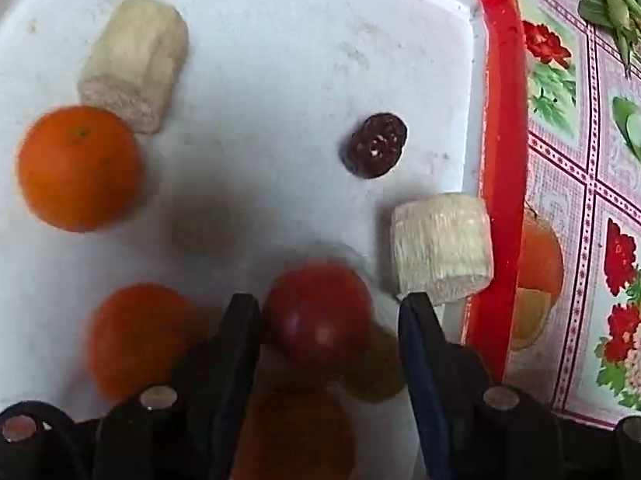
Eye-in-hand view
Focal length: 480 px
### Can you estimate how wide the dark red date actually is (inches)? Digits only.
1.0

### Work out whether the dark red date or the red round fruit is the more distant one.
dark red date

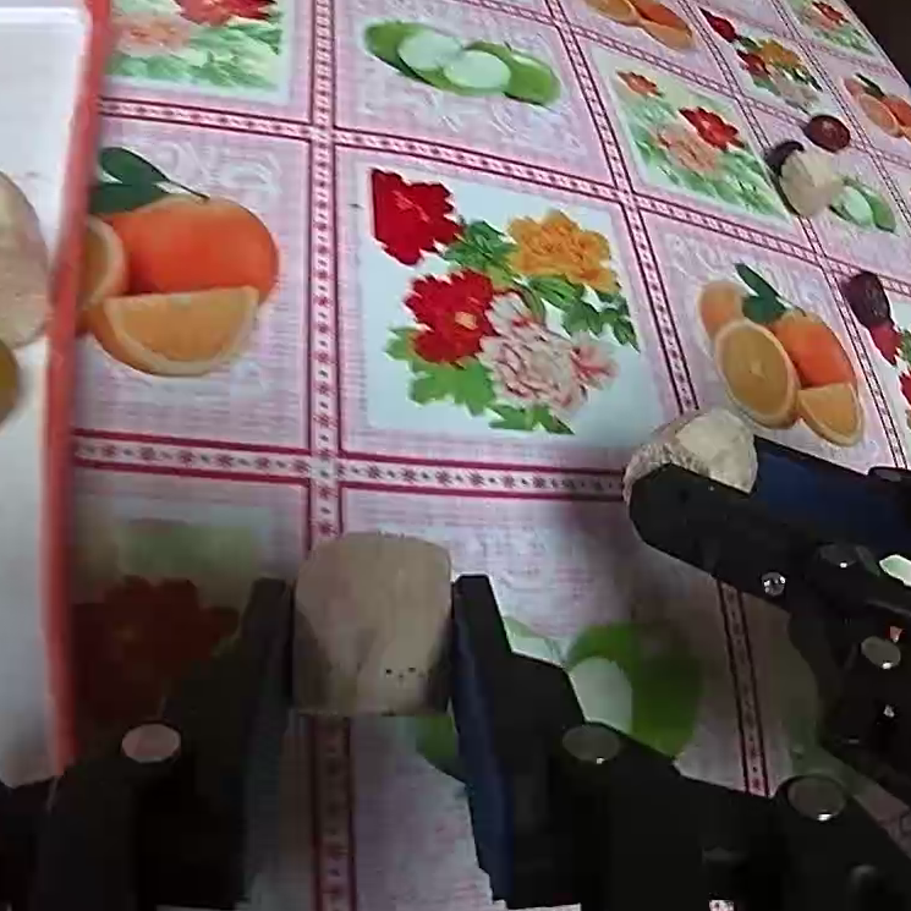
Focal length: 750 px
### Can you estimate how wide the pale sugarcane chunk actually is (inches)? Digits only.
0.9

### Work out whether the pale sugarcane chunk or the red tray is the more distant one.
red tray

